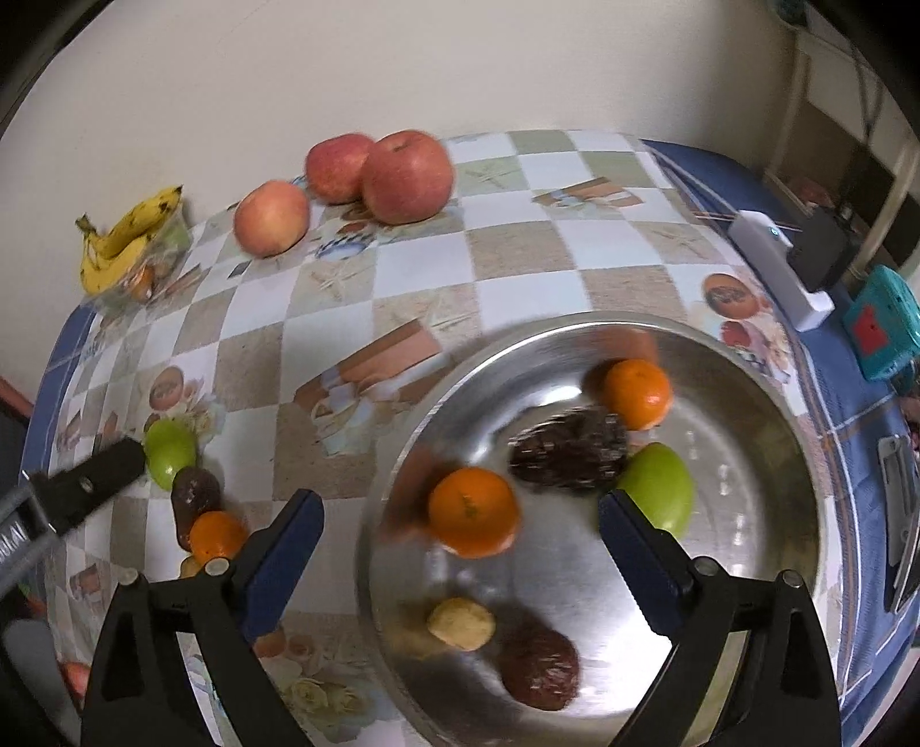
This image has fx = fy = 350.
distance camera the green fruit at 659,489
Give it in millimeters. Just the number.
124

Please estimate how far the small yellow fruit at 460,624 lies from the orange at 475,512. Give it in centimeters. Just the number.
5.0

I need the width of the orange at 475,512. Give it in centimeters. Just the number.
3.8

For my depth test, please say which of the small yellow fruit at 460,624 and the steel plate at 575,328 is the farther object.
steel plate

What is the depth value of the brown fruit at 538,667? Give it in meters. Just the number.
0.104

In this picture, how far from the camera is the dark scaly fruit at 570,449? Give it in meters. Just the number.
0.142

